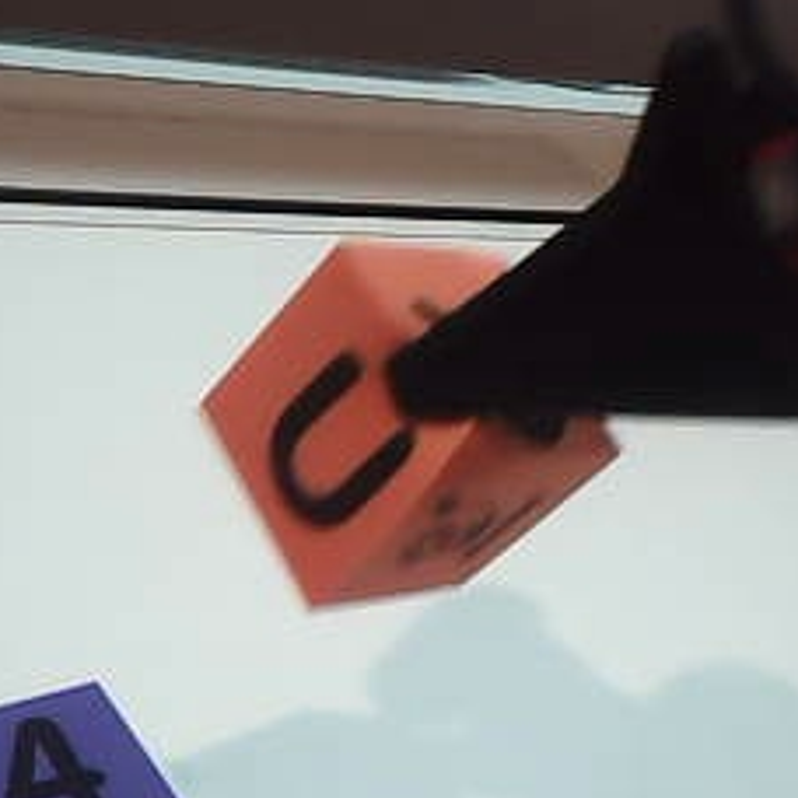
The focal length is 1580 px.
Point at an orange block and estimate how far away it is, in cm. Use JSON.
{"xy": [376, 502], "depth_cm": 30.1}
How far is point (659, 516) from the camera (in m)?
0.600
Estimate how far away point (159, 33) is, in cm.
78.2
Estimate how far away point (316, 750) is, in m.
0.452
